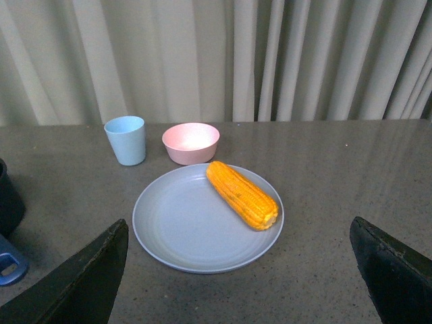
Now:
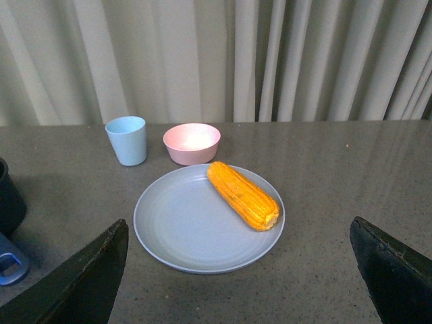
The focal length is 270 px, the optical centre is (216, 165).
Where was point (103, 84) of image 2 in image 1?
[102, 83]
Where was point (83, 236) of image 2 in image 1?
[82, 236]
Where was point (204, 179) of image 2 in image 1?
[203, 178]
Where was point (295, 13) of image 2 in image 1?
[294, 13]
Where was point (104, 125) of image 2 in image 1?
[103, 125]
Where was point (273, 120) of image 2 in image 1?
[272, 119]
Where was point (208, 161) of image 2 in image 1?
[207, 161]
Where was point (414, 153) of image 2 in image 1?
[413, 152]
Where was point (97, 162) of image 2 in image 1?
[96, 162]
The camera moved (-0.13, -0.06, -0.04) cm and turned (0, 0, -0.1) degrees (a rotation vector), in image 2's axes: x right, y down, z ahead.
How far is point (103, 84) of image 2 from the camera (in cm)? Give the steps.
In image 1: (102, 83)
Lens distortion: small
Without the rotation = (102, 83) rotated by (0, 0, 0.1) degrees = (102, 83)
Shift in x = 102 − 103 = -1 px, too small to triangulate
Depth by eye ≈ 65.2 cm
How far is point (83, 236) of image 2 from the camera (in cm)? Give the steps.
In image 1: (82, 236)
Lens distortion: small
Without the rotation = (82, 236) rotated by (0, 0, 0.1) degrees = (82, 236)
Shift in x = 82 − 83 = -1 px, too small to triangulate
Depth by eye ≈ 39.8 cm
